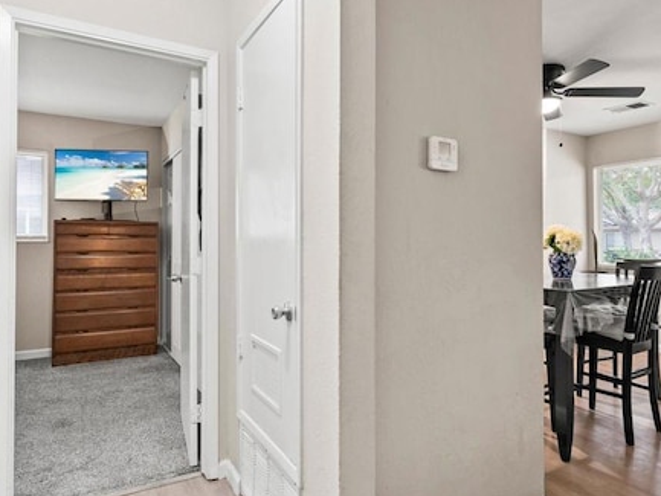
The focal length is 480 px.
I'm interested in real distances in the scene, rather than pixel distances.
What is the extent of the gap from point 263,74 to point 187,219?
109 centimetres

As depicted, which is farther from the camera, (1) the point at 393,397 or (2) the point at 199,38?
(2) the point at 199,38

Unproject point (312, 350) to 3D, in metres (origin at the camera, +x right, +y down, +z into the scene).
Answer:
(-0.06, 0.33, 1.54)

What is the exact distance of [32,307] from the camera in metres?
4.80

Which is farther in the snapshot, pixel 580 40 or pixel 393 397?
pixel 580 40

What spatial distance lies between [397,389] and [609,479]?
1482 millimetres

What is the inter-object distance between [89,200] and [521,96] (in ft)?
14.7

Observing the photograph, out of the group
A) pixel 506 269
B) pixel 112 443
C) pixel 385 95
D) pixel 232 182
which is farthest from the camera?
pixel 112 443

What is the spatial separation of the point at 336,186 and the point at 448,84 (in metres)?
0.65

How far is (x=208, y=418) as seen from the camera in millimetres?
2419

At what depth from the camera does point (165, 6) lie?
7.66 feet

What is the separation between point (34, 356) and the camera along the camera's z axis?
4799 millimetres

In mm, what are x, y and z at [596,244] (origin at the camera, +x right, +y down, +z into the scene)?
(2905, -33, 5100)

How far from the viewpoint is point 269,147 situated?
74.8 inches

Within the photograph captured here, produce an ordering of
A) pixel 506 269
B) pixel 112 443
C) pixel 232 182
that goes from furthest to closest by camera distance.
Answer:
1. pixel 112 443
2. pixel 232 182
3. pixel 506 269

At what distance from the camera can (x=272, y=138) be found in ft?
6.13

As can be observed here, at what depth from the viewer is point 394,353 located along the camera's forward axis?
5.13 ft

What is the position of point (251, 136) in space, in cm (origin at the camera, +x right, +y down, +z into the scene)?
(-34, -48, 210)

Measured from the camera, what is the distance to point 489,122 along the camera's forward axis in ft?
5.92

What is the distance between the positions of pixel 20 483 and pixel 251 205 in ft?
5.65

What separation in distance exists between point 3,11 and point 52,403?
2604 mm

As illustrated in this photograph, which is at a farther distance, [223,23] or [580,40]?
[580,40]

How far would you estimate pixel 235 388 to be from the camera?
231 centimetres
